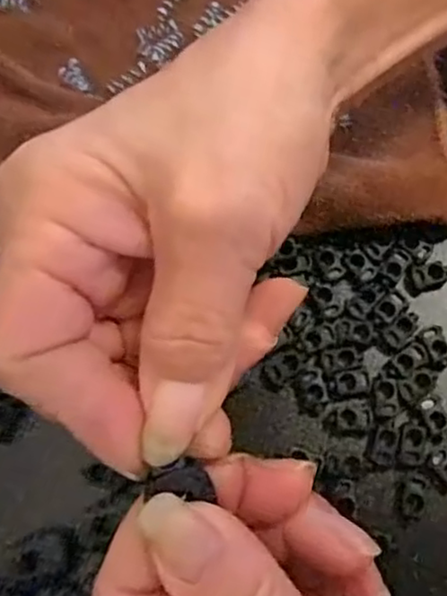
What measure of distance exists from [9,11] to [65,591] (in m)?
0.244

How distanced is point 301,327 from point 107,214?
11.6 cm

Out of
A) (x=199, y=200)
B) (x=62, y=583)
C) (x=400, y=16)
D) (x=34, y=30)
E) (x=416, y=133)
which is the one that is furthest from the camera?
(x=34, y=30)

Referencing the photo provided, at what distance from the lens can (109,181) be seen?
15.5 centimetres

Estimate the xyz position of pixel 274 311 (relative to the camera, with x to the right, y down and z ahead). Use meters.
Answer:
(0.014, 0.003, 0.182)

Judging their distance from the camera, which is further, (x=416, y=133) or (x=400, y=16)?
(x=416, y=133)

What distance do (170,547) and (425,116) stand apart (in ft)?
0.650

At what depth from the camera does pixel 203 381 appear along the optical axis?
167 millimetres

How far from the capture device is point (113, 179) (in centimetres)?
15.4

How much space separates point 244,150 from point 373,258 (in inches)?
4.72

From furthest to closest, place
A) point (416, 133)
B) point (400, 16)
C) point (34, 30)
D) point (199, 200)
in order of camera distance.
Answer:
point (34, 30), point (416, 133), point (400, 16), point (199, 200)

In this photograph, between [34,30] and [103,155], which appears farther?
[34,30]

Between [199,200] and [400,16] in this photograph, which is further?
[400,16]

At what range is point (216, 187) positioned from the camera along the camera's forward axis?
149 mm

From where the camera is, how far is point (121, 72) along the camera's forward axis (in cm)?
28.9

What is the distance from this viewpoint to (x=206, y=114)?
0.505 feet

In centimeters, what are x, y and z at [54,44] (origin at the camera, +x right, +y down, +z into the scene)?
(-7.7, -11.7, 30.1)

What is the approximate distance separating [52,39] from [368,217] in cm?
17.0

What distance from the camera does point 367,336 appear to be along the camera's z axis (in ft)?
0.816

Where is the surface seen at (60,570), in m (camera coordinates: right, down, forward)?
(-0.052, 0.088, 0.244)

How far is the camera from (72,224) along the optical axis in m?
0.155

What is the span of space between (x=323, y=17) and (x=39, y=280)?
0.101 meters

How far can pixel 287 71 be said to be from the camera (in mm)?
164
